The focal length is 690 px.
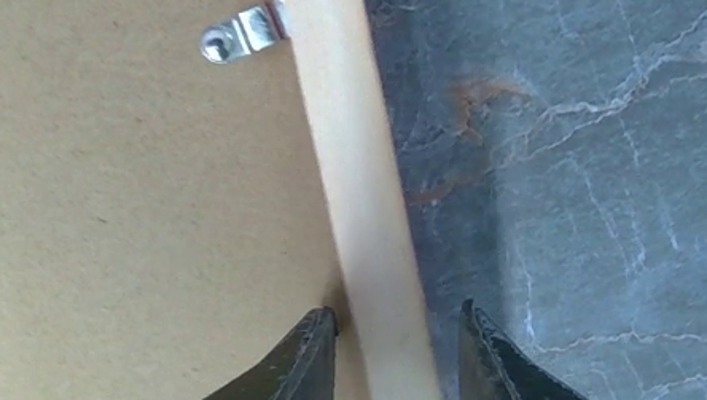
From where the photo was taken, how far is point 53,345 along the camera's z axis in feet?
0.537

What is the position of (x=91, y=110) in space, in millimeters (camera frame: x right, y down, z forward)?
(-56, -19, 153)

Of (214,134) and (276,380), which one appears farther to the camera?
(214,134)

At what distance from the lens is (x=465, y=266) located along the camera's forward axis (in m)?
0.160

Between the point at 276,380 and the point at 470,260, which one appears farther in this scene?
the point at 470,260

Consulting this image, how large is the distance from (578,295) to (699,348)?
3.5 centimetres

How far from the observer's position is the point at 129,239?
0.158m

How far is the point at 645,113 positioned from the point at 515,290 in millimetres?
50

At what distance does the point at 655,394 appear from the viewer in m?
0.165

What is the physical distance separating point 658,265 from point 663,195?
0.056 ft

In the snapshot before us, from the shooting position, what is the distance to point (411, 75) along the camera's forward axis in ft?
0.501

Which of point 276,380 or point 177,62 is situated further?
point 177,62

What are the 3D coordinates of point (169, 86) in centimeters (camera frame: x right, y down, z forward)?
(-3.9, -2.4, 15.2)

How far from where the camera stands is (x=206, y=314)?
0.161 m

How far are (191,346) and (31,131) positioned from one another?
5.9 centimetres

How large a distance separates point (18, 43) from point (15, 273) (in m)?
0.051

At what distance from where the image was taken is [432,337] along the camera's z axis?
0.163m

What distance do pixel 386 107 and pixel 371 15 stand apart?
2.0cm

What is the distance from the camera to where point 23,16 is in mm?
150

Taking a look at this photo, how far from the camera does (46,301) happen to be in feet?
0.531

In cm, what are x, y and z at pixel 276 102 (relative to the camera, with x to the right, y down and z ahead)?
(-1.6, -2.0, 15.1)
